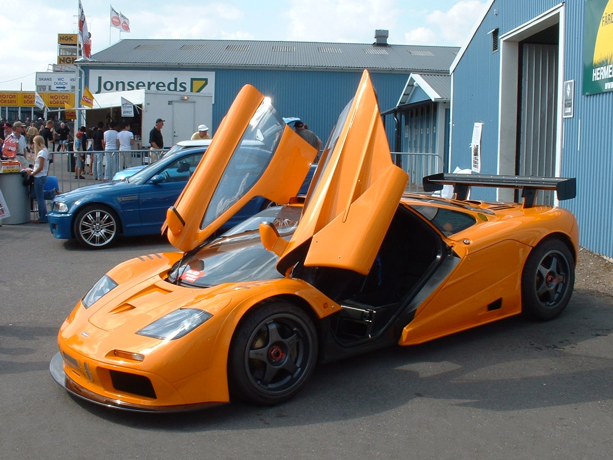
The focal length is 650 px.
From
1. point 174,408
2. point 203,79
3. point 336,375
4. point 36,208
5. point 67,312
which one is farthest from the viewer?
point 203,79

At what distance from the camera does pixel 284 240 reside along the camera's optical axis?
4.22 metres

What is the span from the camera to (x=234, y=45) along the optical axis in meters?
34.6

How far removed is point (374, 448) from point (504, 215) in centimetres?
287

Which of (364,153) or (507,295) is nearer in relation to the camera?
(364,153)

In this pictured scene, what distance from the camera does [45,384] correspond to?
454 centimetres

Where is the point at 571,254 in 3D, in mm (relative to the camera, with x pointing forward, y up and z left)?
(5790, -215, -2365)

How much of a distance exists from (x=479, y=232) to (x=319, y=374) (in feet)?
5.74

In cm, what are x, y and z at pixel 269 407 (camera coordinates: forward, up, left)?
(405, -111, 23)

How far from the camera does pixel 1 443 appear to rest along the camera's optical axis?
363 cm

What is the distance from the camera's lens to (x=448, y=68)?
31.2 metres

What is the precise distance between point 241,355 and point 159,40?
1334 inches

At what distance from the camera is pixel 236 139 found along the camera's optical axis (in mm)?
5112

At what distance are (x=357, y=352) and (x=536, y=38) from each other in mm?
8795

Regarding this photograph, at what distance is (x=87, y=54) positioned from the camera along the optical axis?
140 feet

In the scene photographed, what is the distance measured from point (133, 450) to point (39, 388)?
1319mm

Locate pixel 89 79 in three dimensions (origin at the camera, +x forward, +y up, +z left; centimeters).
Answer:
(3004, 701, 1008)

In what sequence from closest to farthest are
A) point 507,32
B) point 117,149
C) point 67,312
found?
point 67,312 → point 507,32 → point 117,149

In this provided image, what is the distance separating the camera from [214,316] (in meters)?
3.84

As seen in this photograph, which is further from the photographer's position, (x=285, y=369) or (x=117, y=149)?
(x=117, y=149)

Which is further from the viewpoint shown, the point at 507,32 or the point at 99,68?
the point at 99,68

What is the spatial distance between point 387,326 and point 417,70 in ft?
84.5

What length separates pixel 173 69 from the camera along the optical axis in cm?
2911
